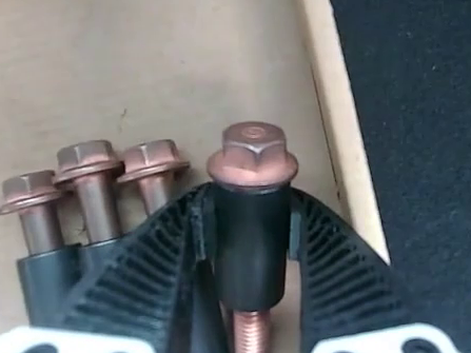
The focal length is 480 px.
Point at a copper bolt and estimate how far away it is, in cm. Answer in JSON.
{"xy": [89, 164], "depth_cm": 14.4}
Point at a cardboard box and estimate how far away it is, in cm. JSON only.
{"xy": [177, 25], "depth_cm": 15.8}
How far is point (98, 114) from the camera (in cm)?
16.1
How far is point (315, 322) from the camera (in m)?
0.085
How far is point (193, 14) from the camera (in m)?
0.158
